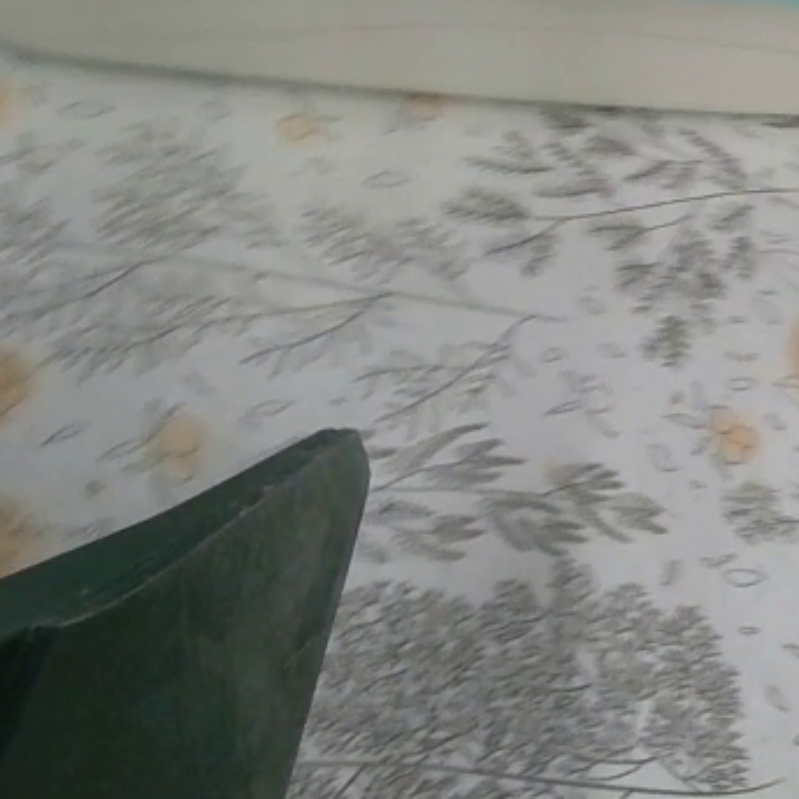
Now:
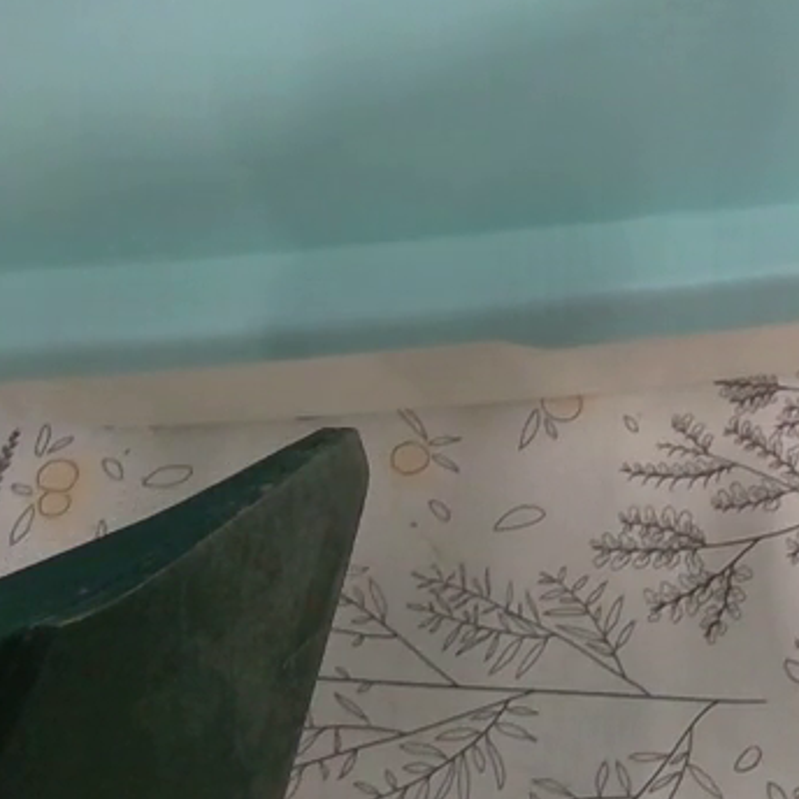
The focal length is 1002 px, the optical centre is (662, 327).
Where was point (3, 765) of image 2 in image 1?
on the gripper
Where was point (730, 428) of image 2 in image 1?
[548, 145]
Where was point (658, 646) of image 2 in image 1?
[490, 276]
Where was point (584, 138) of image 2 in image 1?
out of view
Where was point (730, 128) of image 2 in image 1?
out of view
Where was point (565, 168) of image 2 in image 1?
out of view
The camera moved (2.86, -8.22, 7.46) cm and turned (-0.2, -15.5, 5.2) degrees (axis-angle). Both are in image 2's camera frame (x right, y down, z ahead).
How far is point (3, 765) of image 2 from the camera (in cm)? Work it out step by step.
In image 1: it moves with the camera, so can't triangulate
Depth by eye: about 6.8 cm
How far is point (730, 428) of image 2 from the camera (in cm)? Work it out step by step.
In image 1: (548, 145)
Lens distortion: small
With the camera's turn undone = (548, 145) rotated by (0.2, 15.5, -5.2) degrees = (804, 139)
Disparity in y = 139 - 428 = -289 px
Pixels from centre = 139 - 327 = -188 px
Depth = (focal length * move down - pixels from centre * move ahead) / disparity = (1002 * (-8.22) - (-188) * 7.46) / (-289) = (-8236.44 - (-1402.48)) / (-289) = -6833.96 / (-289) = 23.6 cm
